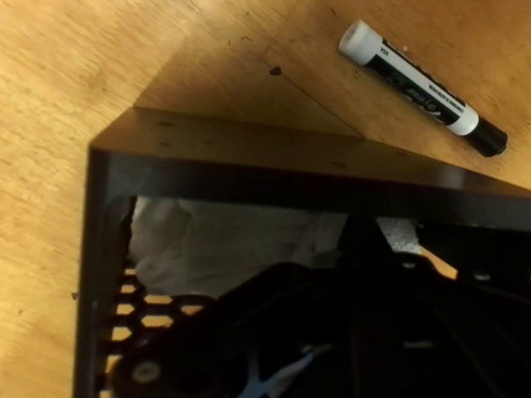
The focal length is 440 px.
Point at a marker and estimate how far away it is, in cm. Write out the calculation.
Position in the image: (363, 46)
Endpoints: (414, 103), (433, 79)
Size in pixels = √((433 - 414)² + (103 - 79)²) = 31 px
Physical size ≈ 1.6 cm
Depth = focal length · physical size / size in pixels = 440 · 1.6 / 31 = 22.7 cm
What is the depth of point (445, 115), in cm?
24.9
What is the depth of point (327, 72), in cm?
24.4
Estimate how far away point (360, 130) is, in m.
0.26
